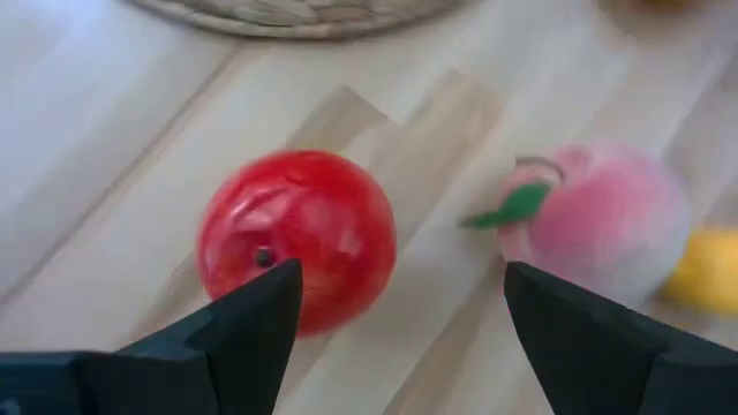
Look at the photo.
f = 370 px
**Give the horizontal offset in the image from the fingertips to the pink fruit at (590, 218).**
7.6 centimetres to the right

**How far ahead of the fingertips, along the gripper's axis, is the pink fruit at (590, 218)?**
approximately 4.1 centimetres

